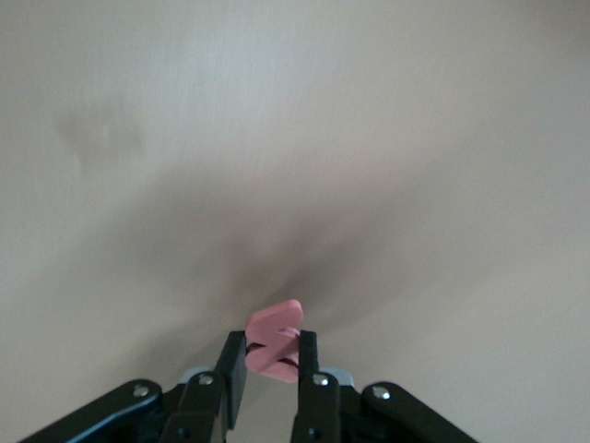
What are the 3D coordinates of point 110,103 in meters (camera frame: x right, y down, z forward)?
(-0.080, -0.051, 0.151)

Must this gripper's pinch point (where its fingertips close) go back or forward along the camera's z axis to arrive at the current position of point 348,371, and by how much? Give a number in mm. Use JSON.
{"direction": "forward", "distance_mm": 22}

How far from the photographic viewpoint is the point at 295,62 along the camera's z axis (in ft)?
0.517

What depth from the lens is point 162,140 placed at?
0.513 feet

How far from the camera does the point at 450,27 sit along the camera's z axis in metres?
0.163

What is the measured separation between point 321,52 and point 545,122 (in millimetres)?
117

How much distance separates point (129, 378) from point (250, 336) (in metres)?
0.071

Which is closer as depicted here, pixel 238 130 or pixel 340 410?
pixel 340 410

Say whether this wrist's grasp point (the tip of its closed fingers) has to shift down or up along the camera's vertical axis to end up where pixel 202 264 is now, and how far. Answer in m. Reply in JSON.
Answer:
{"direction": "up", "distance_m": 0.040}

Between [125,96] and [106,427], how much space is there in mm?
125

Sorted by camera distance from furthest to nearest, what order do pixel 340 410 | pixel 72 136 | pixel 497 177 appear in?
pixel 497 177 → pixel 72 136 → pixel 340 410

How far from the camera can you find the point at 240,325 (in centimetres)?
17.5

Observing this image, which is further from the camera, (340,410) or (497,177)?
(497,177)

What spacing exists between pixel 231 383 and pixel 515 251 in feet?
0.513

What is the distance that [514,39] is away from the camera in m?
0.167

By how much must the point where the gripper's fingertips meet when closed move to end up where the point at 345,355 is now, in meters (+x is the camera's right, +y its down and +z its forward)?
(0.036, 0.009, 0.021)

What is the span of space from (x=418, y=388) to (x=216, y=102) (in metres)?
0.179

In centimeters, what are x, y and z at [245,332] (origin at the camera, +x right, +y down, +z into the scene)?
(-2.2, 4.7, 15.1)

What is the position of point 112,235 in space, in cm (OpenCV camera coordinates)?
(-8.4, 0.6, 16.0)

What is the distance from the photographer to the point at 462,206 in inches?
7.02

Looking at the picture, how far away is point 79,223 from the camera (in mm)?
158

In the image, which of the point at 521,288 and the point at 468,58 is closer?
the point at 468,58

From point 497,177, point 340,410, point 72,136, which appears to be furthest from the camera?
point 497,177

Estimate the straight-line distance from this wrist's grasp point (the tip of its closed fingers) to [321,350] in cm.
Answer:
3.0

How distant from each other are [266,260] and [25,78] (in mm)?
127

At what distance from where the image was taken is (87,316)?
165 mm

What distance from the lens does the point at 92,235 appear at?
15.9 cm
